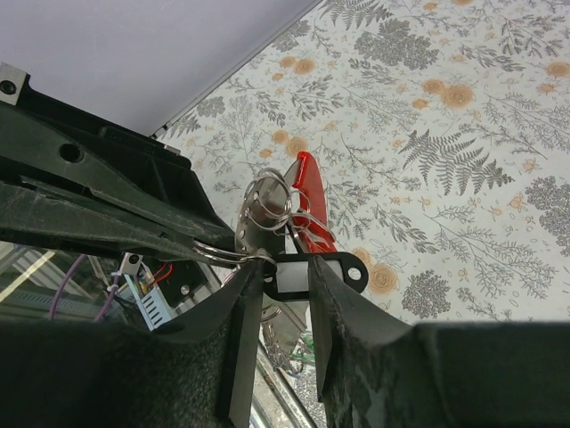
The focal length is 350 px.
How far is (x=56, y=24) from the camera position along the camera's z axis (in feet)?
1.786

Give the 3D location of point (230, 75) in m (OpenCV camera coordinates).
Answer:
(-0.120, -0.295, 0.720)

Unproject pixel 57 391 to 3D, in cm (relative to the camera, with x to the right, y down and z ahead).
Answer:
(-2.0, 1.5, 3.0)

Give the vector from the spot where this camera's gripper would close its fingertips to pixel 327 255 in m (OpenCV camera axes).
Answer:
(0.018, -0.002, 0.004)

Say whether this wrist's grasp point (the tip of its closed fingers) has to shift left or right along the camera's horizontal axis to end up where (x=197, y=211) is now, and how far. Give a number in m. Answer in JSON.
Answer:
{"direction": "left", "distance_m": 0.045}

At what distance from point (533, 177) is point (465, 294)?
0.184 m

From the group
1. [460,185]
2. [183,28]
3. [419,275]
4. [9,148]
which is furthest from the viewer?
[183,28]

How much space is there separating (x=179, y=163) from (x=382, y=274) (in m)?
0.345

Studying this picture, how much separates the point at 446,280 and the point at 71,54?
2.245 ft

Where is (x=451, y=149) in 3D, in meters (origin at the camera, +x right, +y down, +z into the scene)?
(0.239, -0.100, 0.508)

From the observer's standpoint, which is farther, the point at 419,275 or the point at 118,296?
the point at 118,296

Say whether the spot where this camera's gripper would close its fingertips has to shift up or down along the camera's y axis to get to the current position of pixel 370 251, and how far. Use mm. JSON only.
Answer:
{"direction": "down", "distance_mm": 28}

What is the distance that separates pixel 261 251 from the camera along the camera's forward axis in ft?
0.492

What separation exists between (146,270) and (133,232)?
481 mm

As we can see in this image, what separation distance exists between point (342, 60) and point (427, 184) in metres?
0.296

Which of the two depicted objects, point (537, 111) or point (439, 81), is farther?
point (439, 81)

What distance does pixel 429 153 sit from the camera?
1.688ft

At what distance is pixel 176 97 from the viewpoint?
74.8 cm

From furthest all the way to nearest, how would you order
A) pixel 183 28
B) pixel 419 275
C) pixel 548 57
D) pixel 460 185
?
pixel 183 28 → pixel 548 57 → pixel 460 185 → pixel 419 275

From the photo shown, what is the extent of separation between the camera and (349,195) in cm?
52.7

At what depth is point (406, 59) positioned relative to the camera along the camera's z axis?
59.5 cm

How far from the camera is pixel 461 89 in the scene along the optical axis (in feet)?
1.774

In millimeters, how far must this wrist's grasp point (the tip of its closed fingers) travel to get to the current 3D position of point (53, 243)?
117

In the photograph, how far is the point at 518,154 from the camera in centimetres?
47.5

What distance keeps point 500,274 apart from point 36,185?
0.469 m

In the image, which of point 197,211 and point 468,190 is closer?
point 197,211

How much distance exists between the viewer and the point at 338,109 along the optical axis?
0.596 meters
